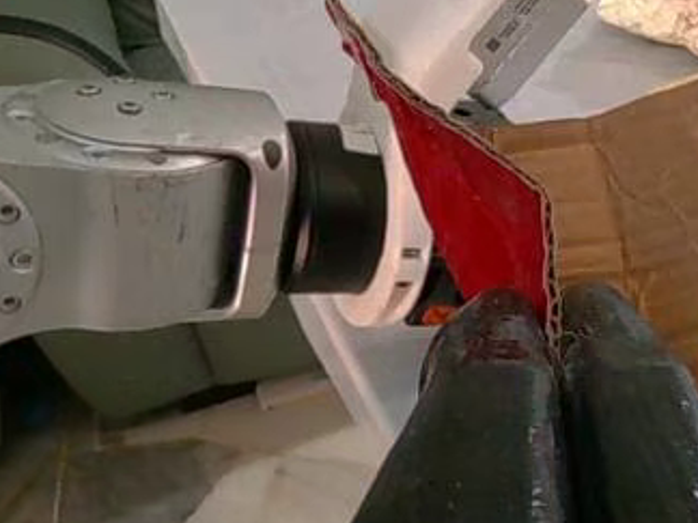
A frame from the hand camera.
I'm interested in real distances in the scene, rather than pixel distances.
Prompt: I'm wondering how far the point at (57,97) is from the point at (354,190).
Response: about 0.071 meters

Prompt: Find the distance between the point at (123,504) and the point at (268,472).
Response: about 0.182 meters

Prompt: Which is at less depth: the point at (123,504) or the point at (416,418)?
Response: the point at (416,418)

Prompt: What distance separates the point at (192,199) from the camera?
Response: about 0.204 meters

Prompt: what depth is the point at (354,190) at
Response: about 0.222 meters

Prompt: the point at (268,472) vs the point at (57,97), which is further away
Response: the point at (268,472)

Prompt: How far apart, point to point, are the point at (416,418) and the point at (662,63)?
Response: about 0.411 meters

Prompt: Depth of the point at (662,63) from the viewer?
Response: about 0.432 meters

